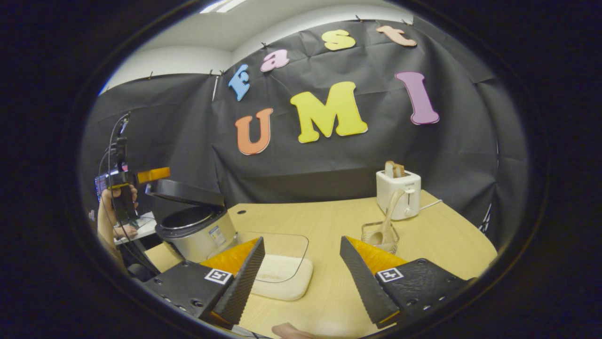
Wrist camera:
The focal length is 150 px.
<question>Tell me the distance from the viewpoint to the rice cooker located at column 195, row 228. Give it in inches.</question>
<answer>approx. 12.4 inches</answer>
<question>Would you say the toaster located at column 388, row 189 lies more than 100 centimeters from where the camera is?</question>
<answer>no</answer>
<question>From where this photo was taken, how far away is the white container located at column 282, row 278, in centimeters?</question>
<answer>approx. 27.1 centimeters</answer>
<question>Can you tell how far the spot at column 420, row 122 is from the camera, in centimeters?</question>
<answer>approx. 48.6 centimeters</answer>
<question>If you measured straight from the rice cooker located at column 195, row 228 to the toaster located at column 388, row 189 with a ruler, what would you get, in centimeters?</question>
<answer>approx. 59.7 centimeters</answer>
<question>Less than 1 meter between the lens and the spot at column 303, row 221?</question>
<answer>yes</answer>
